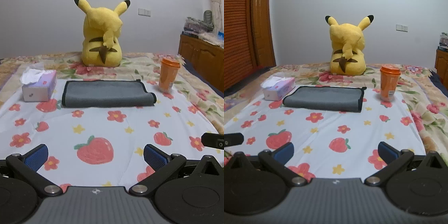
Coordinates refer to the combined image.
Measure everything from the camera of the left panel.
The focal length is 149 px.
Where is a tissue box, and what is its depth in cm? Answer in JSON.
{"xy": [39, 87], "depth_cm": 43.1}
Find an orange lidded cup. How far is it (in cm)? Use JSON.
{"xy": [168, 75], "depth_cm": 51.7}
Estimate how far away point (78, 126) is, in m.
0.369
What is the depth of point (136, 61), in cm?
94.0
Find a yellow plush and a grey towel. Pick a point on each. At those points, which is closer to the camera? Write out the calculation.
Yellow plush: at (102, 35), depth ≈ 72.9 cm
Grey towel: at (108, 94), depth ≈ 48.4 cm
Comparison: 48.4 < 72.9
Closer to the camera: grey towel
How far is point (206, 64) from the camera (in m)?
1.269
